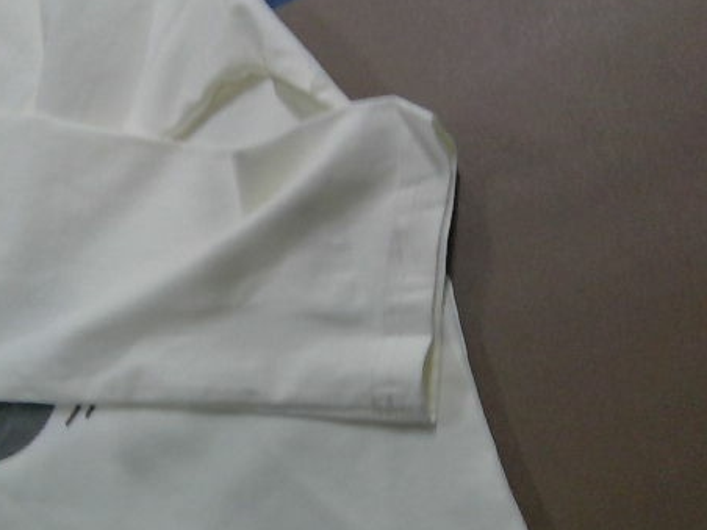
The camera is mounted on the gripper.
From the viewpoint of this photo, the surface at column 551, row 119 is 26.4 centimeters away.
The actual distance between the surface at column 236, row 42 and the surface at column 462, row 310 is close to 14.3 centimeters.
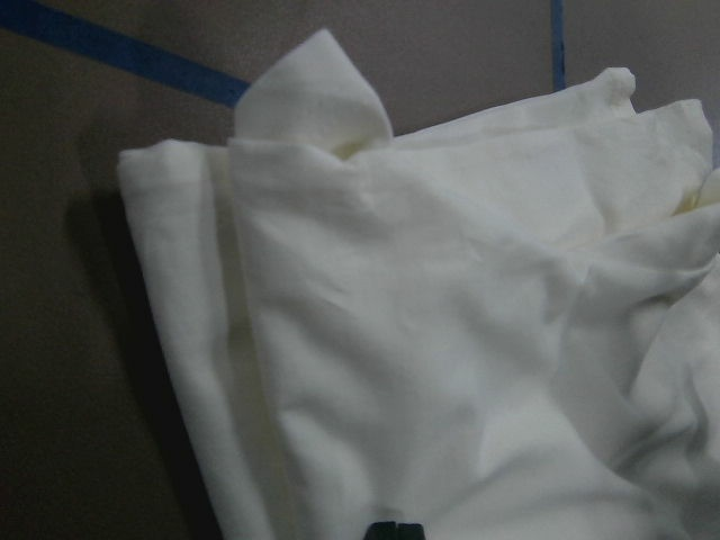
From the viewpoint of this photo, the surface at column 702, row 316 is 30.3 centimeters away.
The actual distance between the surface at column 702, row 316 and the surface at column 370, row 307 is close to 24.8 centimeters.
